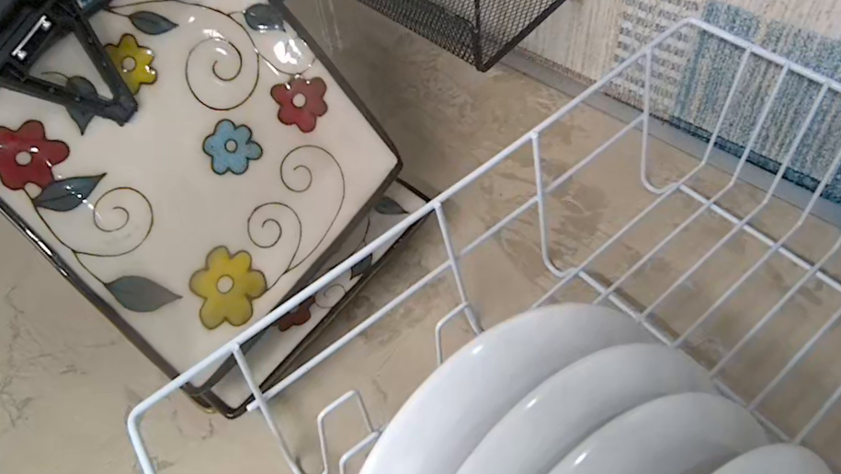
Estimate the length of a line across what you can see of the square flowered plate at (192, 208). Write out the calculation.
Real span: about 21.4 cm
Edge pixels: (53, 261), (315, 46)
Apparent span = sqrt((315 - 53)^2 + (261 - 46)^2) = 339 px
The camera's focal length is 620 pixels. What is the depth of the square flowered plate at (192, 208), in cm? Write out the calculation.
Distance from the camera = focal length * real span / apparent span = 620 * 21.4 / 339 = 39.1 cm
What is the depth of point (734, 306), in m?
0.43
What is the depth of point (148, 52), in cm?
40.0
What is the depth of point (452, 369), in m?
0.23
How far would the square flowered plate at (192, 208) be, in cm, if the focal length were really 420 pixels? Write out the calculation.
Distance from the camera = focal length * real span / apparent span = 420 * 21.4 / 339 = 26.5 cm
